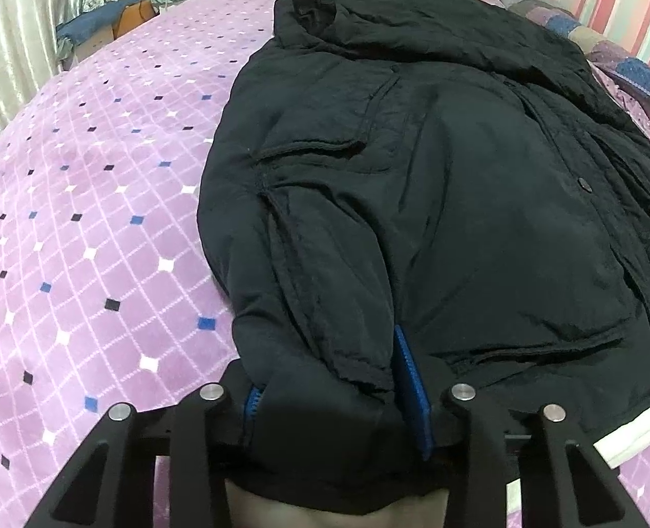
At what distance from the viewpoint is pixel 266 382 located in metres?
0.084

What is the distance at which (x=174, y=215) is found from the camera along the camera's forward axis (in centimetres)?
14.8

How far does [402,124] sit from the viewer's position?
0.153 metres

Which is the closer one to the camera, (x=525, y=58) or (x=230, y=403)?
(x=230, y=403)

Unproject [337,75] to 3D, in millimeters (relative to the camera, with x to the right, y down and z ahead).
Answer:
(8, -135, 199)

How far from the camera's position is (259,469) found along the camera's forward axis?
0.231 feet

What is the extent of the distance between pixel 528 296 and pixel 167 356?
0.144 metres

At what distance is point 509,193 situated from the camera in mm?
123

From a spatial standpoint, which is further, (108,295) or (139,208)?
(139,208)

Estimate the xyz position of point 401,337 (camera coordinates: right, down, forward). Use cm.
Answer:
(2.4, 2.4, 9.7)

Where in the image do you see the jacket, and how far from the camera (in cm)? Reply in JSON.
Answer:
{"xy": [439, 196], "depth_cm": 12.5}

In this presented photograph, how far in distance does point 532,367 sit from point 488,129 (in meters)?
0.129

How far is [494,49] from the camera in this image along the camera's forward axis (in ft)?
0.855

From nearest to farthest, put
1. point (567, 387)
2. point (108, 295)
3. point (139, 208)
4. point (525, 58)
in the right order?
point (567, 387) → point (108, 295) → point (139, 208) → point (525, 58)

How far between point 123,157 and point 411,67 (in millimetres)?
242

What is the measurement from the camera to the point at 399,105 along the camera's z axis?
167 millimetres

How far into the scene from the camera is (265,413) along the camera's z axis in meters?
0.076

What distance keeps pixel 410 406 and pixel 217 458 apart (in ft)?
0.169
